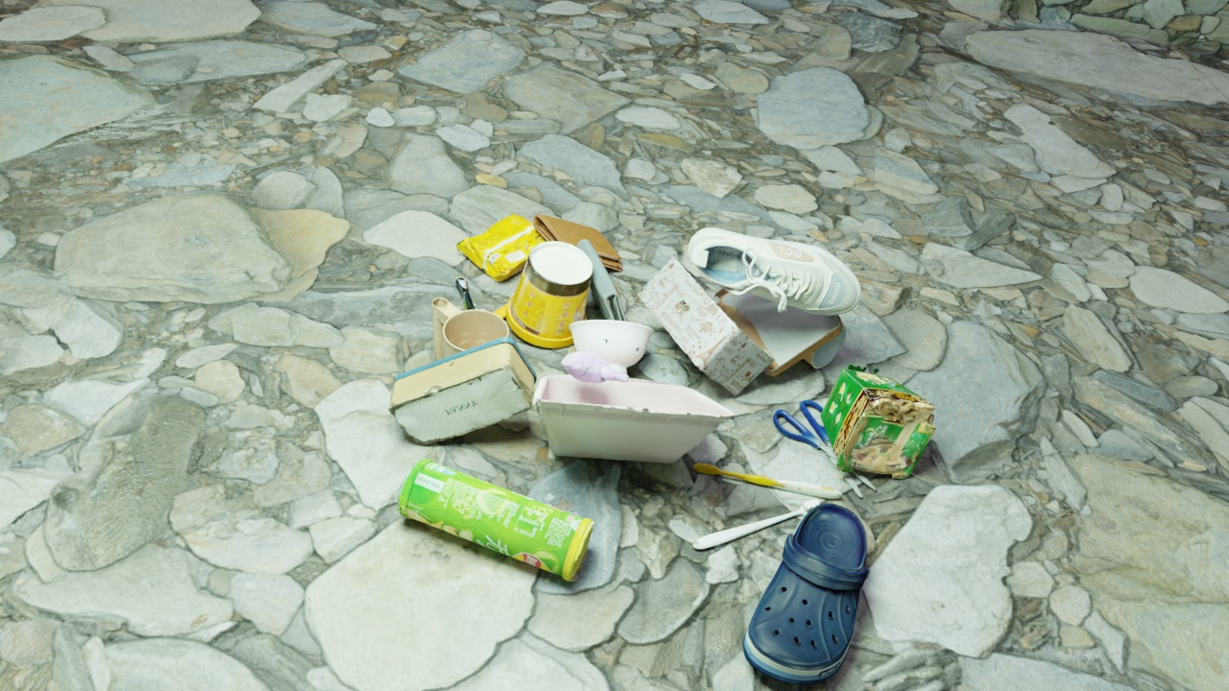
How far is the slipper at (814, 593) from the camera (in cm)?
97.1
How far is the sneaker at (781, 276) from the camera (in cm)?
117.3
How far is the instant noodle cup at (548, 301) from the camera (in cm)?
126.4
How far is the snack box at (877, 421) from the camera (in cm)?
116.4
